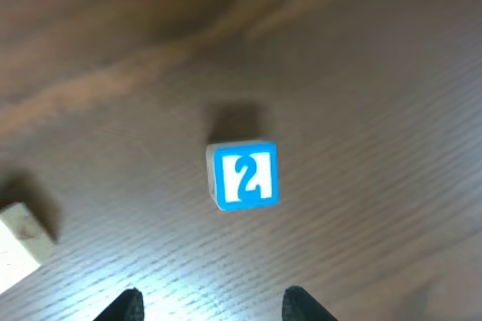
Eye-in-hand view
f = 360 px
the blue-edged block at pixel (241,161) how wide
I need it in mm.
The blue-edged block at pixel (241,161) measures 32 millimetres across.
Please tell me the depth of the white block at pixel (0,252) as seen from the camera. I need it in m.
The distance between the lens and the white block at pixel (0,252) is 0.163 metres.
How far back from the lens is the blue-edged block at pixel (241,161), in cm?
Seen from the camera, the blue-edged block at pixel (241,161) lies at a depth of 16.9 centimetres.
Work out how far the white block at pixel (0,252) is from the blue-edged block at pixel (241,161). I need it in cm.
Straight-line distance, the white block at pixel (0,252) to the blue-edged block at pixel (241,161): 11.7 centimetres.
